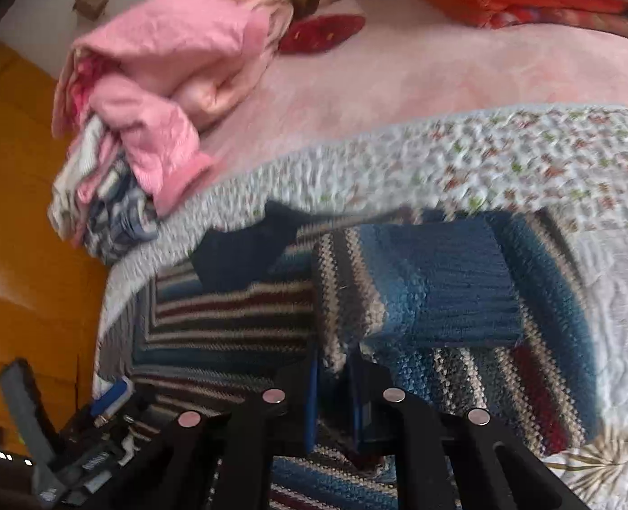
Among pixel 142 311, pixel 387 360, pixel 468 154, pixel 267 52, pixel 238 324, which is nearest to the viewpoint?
pixel 387 360

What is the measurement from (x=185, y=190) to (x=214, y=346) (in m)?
0.338

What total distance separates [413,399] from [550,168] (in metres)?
0.237

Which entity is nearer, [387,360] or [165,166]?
[387,360]

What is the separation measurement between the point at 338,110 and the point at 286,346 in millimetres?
322

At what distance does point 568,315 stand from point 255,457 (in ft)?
0.640

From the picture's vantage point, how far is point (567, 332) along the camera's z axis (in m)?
0.118

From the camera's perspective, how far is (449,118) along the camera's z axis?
0.252m

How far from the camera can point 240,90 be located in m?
0.549

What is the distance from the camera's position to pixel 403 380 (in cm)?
14.4

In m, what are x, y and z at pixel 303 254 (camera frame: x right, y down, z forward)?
(-0.010, -0.001, 0.267)

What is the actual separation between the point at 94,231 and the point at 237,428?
757 millimetres

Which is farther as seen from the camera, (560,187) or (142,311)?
(142,311)

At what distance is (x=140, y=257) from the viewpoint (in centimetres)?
53.6

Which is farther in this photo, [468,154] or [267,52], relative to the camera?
[267,52]

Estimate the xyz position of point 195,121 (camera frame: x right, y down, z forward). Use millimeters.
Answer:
(-261, -292, 518)

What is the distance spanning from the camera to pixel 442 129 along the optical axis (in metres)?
0.252

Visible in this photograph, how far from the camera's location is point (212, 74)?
1.604 feet

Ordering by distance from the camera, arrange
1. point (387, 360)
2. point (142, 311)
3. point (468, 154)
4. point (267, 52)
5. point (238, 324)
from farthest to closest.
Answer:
point (267, 52) > point (142, 311) > point (238, 324) > point (468, 154) > point (387, 360)

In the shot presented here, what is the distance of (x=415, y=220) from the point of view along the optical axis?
0.214 meters

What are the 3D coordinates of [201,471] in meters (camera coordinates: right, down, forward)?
(-0.030, 0.053, 0.050)

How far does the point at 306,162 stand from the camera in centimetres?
33.8

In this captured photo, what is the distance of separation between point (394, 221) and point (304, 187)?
0.135 meters
